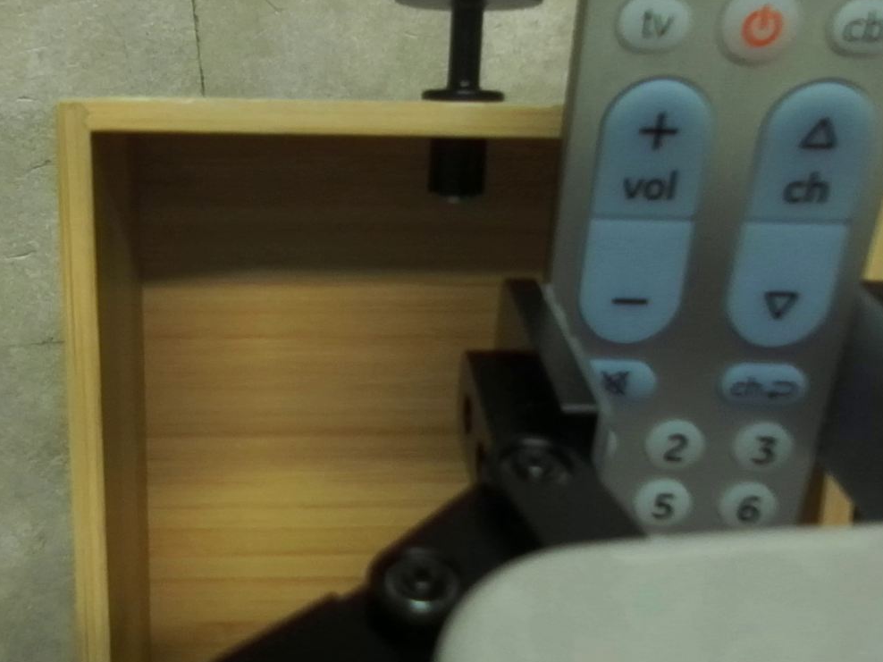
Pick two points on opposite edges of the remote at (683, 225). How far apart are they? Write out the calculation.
True span ~ 4.7 cm
Opposite edges: (558, 209), (868, 251)
Apparent span = sqrt((868 - 558)**2 + (251 - 209)**2) = 313 px
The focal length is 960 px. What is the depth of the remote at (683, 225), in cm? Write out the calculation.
Depth = focal length * true span / apparent span = 960 * 4.7 / 313 = 14.4 cm
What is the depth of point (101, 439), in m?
0.182
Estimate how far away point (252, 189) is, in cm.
23.2
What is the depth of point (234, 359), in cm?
24.3
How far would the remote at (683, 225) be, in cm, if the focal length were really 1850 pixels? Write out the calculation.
Depth = focal length * true span / apparent span = 1850 * 4.7 / 313 = 27.8 cm
